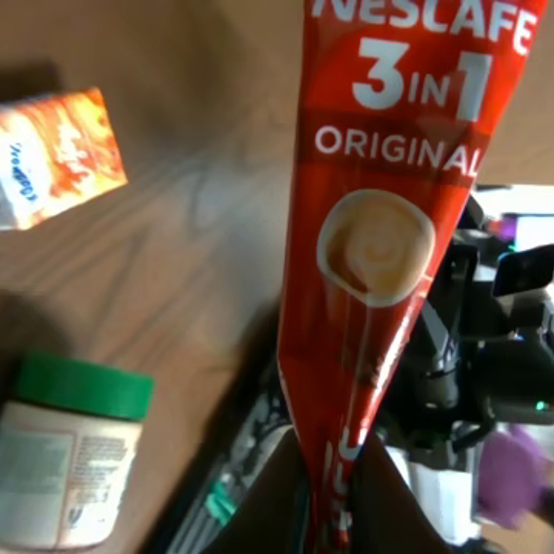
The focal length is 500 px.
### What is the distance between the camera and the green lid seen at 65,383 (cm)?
about 23.3 cm

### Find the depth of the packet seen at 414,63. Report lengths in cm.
about 7.5 cm

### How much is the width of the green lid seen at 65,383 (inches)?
about 0.9 in

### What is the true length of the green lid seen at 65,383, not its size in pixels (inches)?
about 2.4 in

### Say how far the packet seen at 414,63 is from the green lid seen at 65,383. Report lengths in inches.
about 8.8 in

